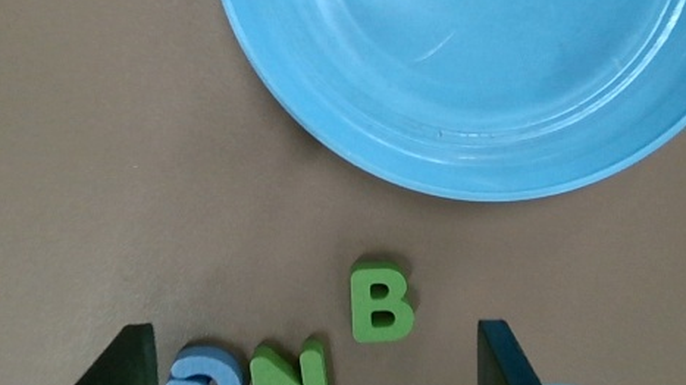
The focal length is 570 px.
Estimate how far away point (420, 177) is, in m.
0.20
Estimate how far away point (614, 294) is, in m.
0.24
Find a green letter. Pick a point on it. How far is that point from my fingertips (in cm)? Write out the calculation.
Where the fingertips would meet: pixel (317, 334), depth ≈ 16.4 cm
Green letter: pixel (382, 312), depth ≈ 23.4 cm
Ahead = object depth - fingertip depth = 23.4 - 16.4 = 7.0 cm
Right of the fingertips ≈ 2.2 cm
Down from the fingertips ≈ 1.6 cm
Straight-line distance = sqrt(ahead^2 + right^2 + down^2) = sqrt(7.0^2 + 2.2^2 + 1.6^2) = 7.5 cm
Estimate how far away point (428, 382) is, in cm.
24.1
